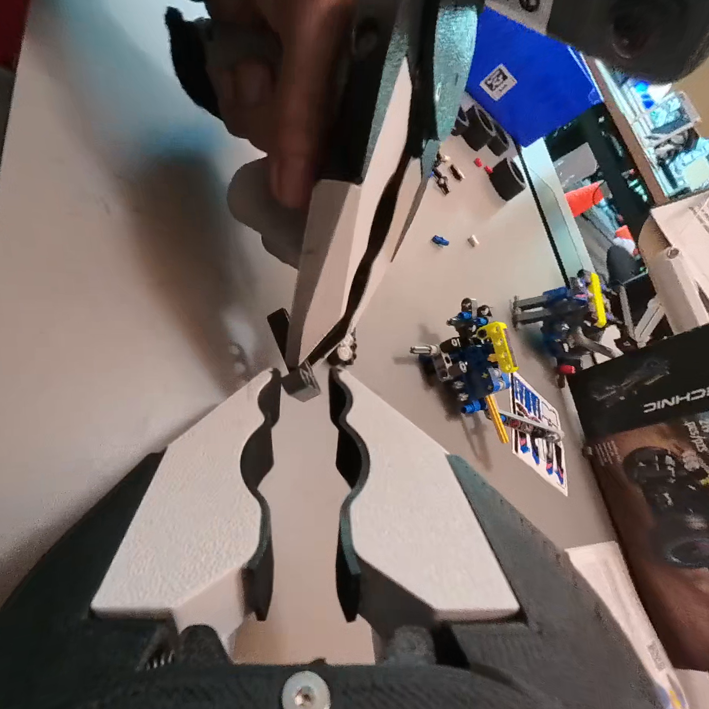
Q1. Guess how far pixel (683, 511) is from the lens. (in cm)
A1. Depth: 35.3 cm.

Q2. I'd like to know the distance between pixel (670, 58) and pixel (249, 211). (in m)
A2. About 0.145 m.

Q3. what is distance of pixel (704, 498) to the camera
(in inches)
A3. That's 13.6 in.

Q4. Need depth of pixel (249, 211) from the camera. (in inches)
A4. It's 6.4 in away.

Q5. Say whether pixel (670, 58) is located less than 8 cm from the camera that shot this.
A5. No.

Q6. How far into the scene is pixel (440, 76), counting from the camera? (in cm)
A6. I'd estimate 17.0 cm.

